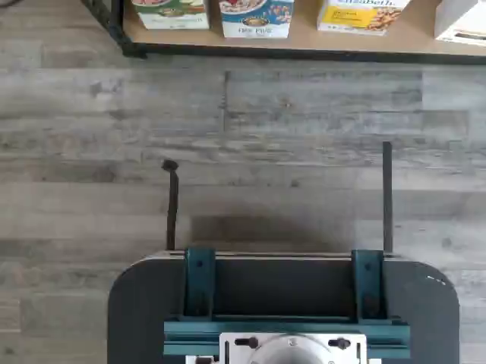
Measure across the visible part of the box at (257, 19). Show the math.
True size ≈ 12.5 cm
Opposite edges: (221, 19), (291, 19)
Apparent size = 291 - 221 = 70 px
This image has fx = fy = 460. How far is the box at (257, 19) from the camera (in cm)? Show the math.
Depth = focal length * true size / apparent size = 460 * 12.5 / 70 = 82.1 cm
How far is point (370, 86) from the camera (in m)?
0.988
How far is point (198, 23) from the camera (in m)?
0.881
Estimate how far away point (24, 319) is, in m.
1.002
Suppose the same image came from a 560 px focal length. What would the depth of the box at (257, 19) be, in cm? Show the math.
Depth = focal length * true size / apparent size = 560 * 12.5 / 70 = 100.0 cm
